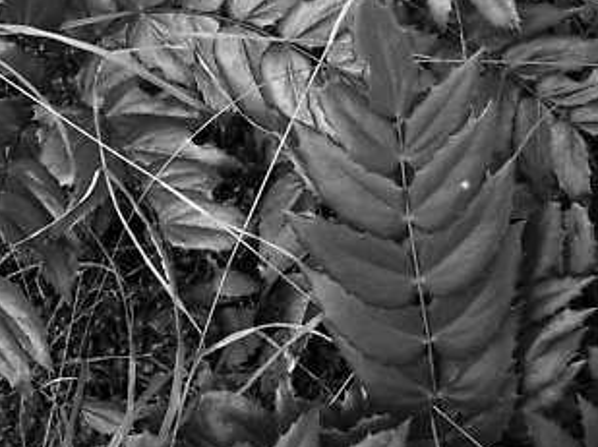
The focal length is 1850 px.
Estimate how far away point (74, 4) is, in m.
1.045
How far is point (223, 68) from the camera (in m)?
1.021
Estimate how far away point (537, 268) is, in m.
0.995
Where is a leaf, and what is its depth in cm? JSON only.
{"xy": [469, 237], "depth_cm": 92.2}
